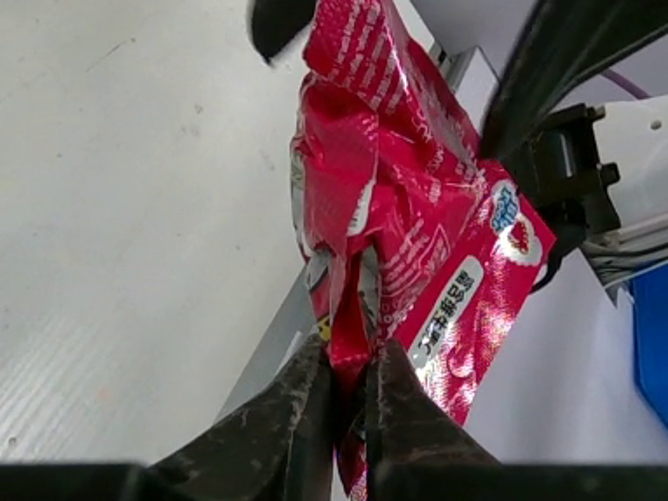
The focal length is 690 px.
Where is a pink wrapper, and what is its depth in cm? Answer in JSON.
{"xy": [424, 247], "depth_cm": 13.0}
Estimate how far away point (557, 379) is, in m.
0.653
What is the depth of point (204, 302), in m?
0.344
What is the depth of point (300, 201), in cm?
13.0
